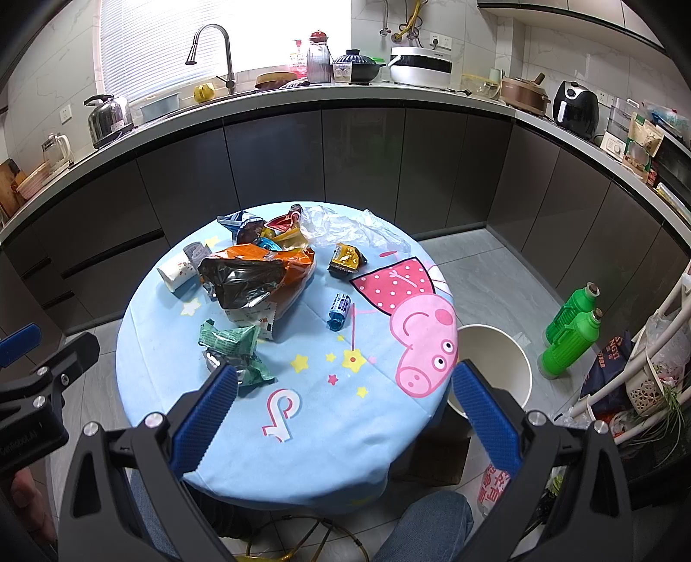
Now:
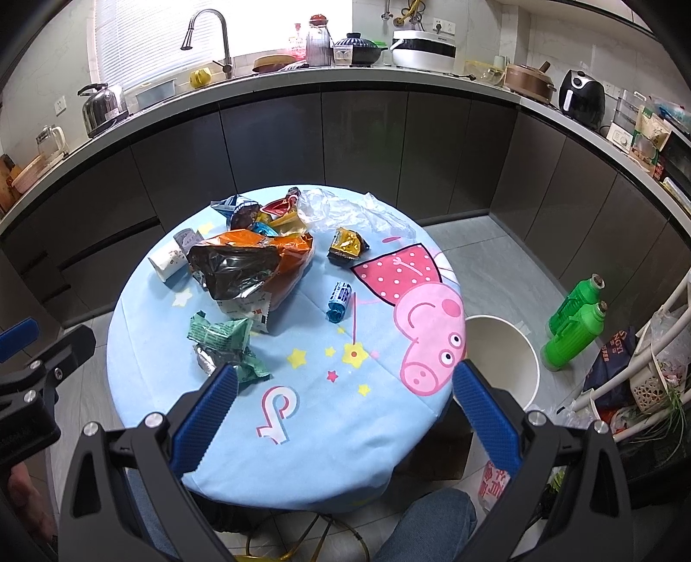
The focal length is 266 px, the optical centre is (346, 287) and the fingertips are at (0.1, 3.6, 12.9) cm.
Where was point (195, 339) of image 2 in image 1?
[205, 344]
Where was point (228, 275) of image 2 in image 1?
[235, 286]
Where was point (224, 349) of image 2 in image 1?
[233, 354]
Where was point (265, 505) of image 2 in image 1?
[268, 500]
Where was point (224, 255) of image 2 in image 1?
[231, 267]
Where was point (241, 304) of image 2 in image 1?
[248, 313]
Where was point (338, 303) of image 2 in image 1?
[338, 313]
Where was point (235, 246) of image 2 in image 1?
[243, 259]
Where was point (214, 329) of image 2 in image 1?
[224, 335]
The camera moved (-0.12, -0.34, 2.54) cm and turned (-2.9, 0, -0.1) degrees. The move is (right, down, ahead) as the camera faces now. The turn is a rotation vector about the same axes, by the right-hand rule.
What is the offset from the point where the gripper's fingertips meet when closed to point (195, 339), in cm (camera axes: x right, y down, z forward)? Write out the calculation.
Same point in image 1: (205, 344)
Lens distortion: too large to triangulate
Depth by eye ≈ 24.5 cm
Right of the camera ≈ -16.0 cm
Down from the camera ≈ 5.5 cm
From the fingertips = (right, down, depth) - fingertips = (-16.0, 5.5, 24.5) - (0.1, 3.6, 12.9) = (-16.1, 1.9, 11.6) cm
Would the fingertips close on that exact spot? no
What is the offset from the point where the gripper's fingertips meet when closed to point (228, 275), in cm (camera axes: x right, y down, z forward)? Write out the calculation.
Same point in image 1: (235, 286)
Lens distortion: small
Corrected for the turn = (235, 286) rotated by (2.9, 0, 0.1) degrees = (235, 272)
Shift in x = 235 - 228 = 7 px, too small to triangulate
Depth by eye ≈ 26.8 cm
Right of the camera ≈ -12.8 cm
Down from the camera ≈ -1.4 cm
From the fingertips = (right, down, depth) - fingertips = (-12.8, -1.4, 26.8) - (0.1, 3.6, 12.9) = (-12.9, -5.0, 13.9) cm
Would the fingertips close on that exact spot? no
